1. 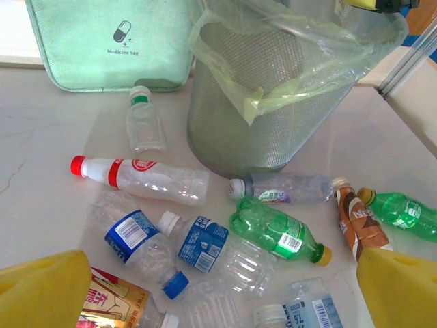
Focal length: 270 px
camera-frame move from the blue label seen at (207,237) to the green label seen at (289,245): 11 cm to the right, 2 cm down and 4 cm forward
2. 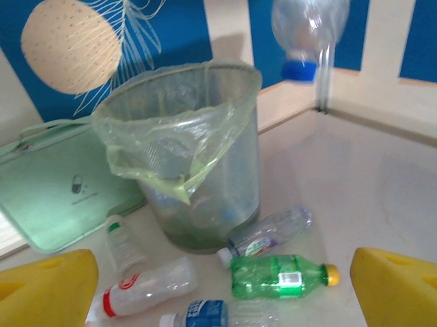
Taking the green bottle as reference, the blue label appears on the left side in the photo.
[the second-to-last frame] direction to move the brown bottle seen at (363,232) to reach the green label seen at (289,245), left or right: left
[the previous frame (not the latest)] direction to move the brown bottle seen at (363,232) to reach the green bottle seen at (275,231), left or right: left
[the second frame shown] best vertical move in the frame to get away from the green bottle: up
